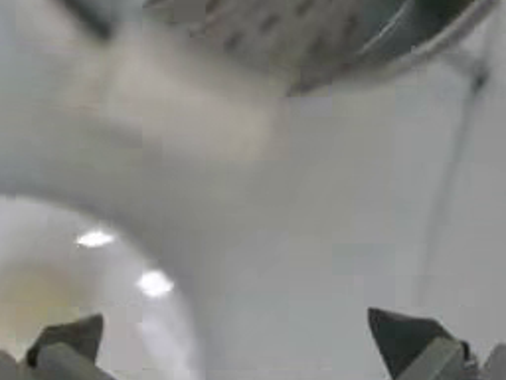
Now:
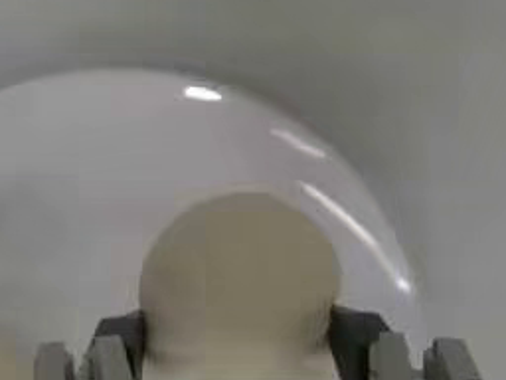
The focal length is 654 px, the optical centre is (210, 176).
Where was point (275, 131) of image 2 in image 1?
[133, 257]
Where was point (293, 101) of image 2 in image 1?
[154, 233]
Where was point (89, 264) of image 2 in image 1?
out of view
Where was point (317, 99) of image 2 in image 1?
[171, 235]
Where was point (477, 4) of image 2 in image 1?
[300, 190]
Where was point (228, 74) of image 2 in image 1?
[112, 206]
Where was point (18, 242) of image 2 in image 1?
out of view
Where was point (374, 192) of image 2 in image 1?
[196, 307]
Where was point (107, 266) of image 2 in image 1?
out of view
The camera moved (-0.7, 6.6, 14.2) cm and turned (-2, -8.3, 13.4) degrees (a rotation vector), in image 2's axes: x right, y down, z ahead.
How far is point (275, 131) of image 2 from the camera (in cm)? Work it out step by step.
Match in image 1: (133, 257)
Lens distortion: small
Corrected for the turn = (133, 257) rotated by (2, 8.3, -13.4) degrees = (245, 238)
Disparity in y = 238 − 131 = 107 px
Pixels from centre = 238 − 176 = 62 px
Depth = (focal length × move down − pixels from centre × move ahead) / disparity = (654 × 6.6 − 62 × 14.2) / 107 = (4316.4 − 880.4) / 107 = 3436 / 107 = 32.1 cm
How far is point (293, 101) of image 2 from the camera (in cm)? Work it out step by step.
Match in image 1: (154, 233)
Lens distortion: small
Corrected for the turn = (154, 233) rotated by (2, 8.3, -13.4) degrees = (260, 211)
Disparity in y = 211 − 101 = 110 px
Pixels from centre = 211 − 176 = 35 px
Depth = (focal length × move down − pixels from centre × move ahead) / disparity = (654 × 6.6 − 35 × 14.2) / 110 = (4316.4 − 497) / 110 = 3819.4 / 110 = 34.7 cm
